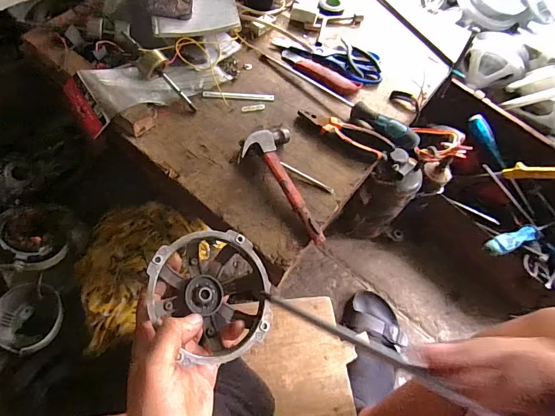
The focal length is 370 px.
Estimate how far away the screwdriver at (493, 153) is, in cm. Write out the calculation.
Edge pixels: (467, 119), (531, 211)
True span parallel to the image plane: about 23.2 cm
Apparent span = sqrt((531 - 467)^2 + (211 - 119)^2) = 112 px
Distance = focal length * true span / apparent span = 370 * 23.2 / 112 = 76.6 cm
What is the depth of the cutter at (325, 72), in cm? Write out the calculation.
Edge pixels: (281, 53), (357, 93)
True span parallel to the image plane: about 15.5 cm
Apparent span = sqrt((357 - 281)^2 + (93 - 53)^2) = 86 px
Distance = focal length * true span / apparent span = 370 * 15.5 / 86 = 66.7 cm
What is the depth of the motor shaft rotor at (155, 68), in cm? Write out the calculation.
Edge pixels: (119, 32), (195, 112)
True span parallel to the image plane: about 18.5 cm
Apparent span = sqrt((195 - 119)^2 + (112 - 32)^2) = 110 px
Distance = focal length * true span / apparent span = 370 * 18.5 / 110 = 62.2 cm
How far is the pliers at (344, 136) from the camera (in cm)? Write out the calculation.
Edge pixels: (298, 110), (388, 152)
True span parallel to the image plane: about 15.8 cm
Apparent span = sqrt((388 - 298)^2 + (152 - 110)^2) = 99 px
Distance = focal length * true span / apparent span = 370 * 15.8 / 99 = 59.1 cm
